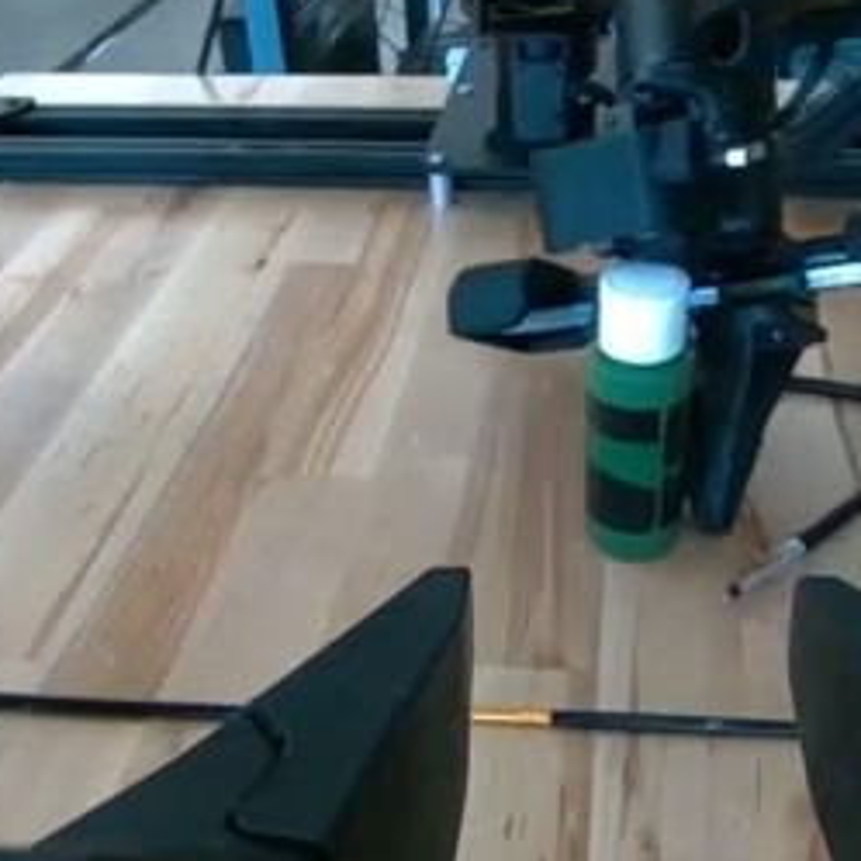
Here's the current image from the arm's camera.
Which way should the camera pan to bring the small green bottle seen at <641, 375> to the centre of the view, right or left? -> Right
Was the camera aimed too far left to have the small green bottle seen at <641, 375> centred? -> Yes
